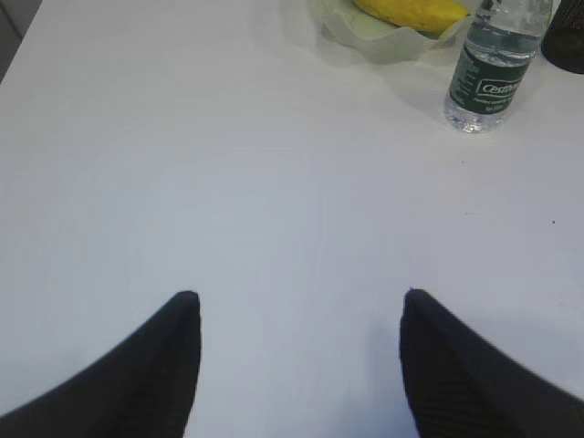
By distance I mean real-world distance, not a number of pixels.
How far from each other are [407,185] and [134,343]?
0.363 metres

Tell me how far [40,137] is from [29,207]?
0.301 ft

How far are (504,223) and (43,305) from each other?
390mm

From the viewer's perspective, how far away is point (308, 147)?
45.5 centimetres

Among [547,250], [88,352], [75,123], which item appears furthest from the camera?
[75,123]

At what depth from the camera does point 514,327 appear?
34.1 cm

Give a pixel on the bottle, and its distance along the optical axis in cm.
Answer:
(493, 65), 39.1 cm

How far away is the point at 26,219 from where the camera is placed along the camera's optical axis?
16.10 inches

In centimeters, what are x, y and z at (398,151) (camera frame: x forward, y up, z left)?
(44.8, 5.3, -10.6)

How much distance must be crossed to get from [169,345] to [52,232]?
358 mm

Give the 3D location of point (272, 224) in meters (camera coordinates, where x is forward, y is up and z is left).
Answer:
(0.400, -0.019, 0.018)

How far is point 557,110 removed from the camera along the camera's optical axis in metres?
0.475

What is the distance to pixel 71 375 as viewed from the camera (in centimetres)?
32.7

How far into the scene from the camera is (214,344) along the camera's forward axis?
338 mm

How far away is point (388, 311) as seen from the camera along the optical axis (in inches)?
13.78

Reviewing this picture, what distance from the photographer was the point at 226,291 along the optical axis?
0.364m

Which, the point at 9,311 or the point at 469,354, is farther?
the point at 9,311

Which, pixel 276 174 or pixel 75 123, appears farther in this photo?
pixel 75 123
